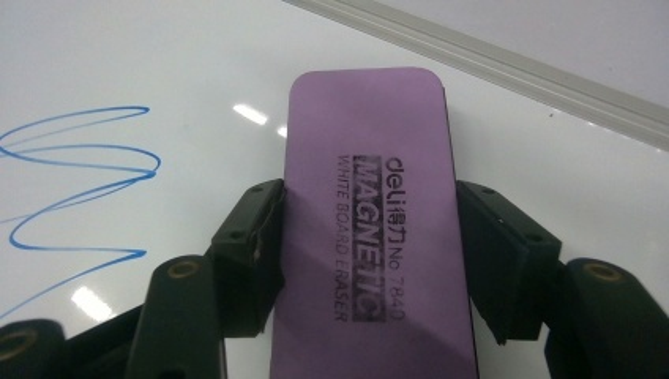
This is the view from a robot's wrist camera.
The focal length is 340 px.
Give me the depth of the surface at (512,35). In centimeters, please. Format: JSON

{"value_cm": 16}

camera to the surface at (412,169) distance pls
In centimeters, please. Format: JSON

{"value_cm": 9}

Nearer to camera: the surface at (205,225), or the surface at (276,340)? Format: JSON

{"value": "surface at (276,340)"}

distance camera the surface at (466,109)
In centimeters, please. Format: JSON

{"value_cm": 14}

